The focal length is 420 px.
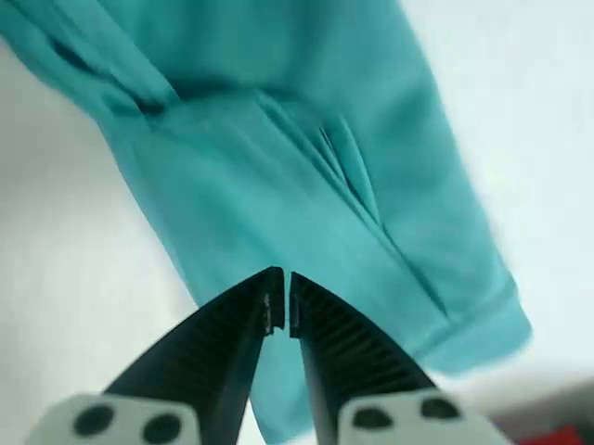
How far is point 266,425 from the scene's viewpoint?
0.669 feet

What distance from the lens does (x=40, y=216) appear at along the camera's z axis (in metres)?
0.17

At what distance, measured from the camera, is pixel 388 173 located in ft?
0.56

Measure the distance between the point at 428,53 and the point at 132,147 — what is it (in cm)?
11.3

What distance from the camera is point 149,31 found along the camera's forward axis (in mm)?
143

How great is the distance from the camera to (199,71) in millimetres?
150

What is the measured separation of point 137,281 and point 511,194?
16.1 centimetres

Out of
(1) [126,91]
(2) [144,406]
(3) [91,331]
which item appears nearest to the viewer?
(2) [144,406]

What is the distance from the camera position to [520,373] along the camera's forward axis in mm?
211

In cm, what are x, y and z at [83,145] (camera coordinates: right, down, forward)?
(-7.8, -2.7, 15.8)

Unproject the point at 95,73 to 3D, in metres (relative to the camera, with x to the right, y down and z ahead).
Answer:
(-0.068, -0.049, 0.146)

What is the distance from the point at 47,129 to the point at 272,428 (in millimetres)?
164

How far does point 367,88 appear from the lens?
155mm

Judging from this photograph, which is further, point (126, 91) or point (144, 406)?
point (126, 91)

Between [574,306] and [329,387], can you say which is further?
[574,306]

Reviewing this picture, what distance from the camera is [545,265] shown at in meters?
0.19

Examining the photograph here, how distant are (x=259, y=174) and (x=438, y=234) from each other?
80 mm

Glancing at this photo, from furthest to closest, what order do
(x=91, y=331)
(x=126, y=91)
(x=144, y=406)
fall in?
(x=91, y=331)
(x=126, y=91)
(x=144, y=406)

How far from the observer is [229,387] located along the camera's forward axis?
0.285ft

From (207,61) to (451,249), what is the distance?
0.12 meters

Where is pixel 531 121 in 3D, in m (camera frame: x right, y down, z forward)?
(0.094, -0.037, 0.166)
